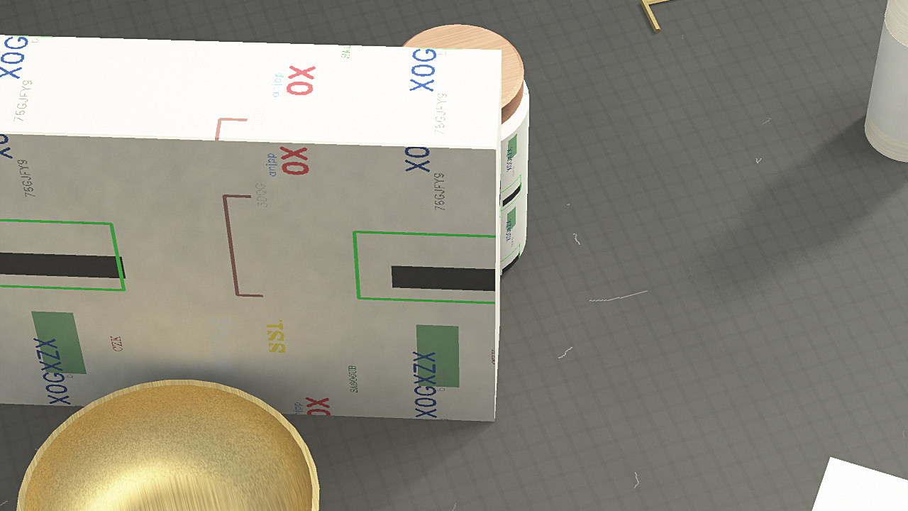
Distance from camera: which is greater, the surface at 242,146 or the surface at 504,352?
surface at 504,352

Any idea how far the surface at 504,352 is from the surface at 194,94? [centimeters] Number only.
23.2

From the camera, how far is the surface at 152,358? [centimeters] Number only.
105.7

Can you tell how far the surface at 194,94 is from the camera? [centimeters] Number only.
95.5

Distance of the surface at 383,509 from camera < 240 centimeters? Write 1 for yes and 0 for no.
1

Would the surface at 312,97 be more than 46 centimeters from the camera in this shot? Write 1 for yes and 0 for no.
1

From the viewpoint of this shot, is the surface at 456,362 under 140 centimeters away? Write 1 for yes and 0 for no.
1

